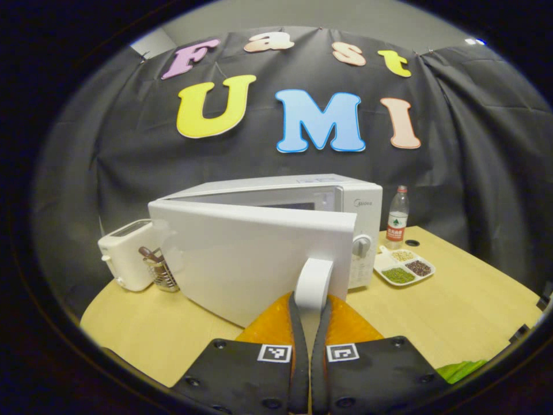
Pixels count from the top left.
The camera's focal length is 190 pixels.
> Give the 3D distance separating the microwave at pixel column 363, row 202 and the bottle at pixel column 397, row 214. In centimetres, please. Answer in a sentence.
I get 29.8 cm.
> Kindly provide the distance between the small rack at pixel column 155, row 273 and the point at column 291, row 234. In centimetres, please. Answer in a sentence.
That's roughly 46.0 cm.
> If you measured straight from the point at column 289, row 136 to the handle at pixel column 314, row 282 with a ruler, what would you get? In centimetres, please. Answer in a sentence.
That's roughly 65.1 cm.
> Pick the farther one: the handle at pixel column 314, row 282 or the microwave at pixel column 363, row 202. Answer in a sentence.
The microwave is the farther one.
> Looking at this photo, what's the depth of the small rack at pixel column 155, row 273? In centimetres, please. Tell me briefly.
Approximately 39.1 cm.
